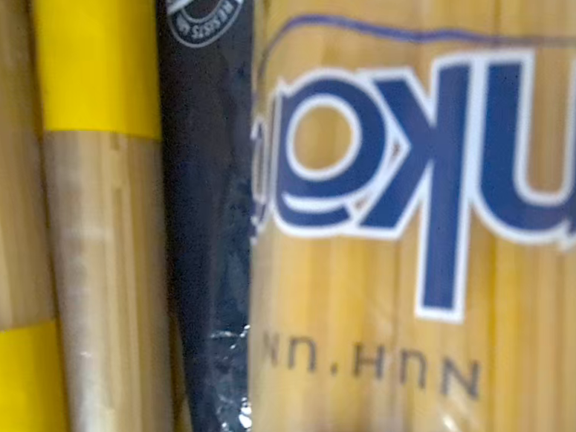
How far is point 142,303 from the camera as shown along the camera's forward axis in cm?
13.2

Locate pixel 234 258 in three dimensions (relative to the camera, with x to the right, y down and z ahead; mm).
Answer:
(-11, 10, 124)

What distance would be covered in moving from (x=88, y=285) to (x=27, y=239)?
0.016 metres

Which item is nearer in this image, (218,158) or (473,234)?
(473,234)

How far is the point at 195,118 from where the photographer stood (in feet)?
0.444

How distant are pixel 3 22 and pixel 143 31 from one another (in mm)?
27

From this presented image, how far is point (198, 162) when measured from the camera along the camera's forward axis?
0.440ft

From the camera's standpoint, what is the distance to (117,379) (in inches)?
5.08

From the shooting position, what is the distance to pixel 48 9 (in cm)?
13.3

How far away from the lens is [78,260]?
0.430ft

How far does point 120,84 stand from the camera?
0.436 feet

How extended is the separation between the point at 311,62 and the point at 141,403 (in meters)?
0.100

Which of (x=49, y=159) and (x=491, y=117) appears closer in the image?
(x=491, y=117)

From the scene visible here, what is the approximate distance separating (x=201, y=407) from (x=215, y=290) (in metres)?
0.028

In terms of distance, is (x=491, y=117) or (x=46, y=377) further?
(x=46, y=377)

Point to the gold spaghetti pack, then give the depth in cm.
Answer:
(418, 234), 5.1 cm

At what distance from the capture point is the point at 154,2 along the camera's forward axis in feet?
0.469

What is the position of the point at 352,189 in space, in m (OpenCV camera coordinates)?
(0.007, -0.002, 0.055)
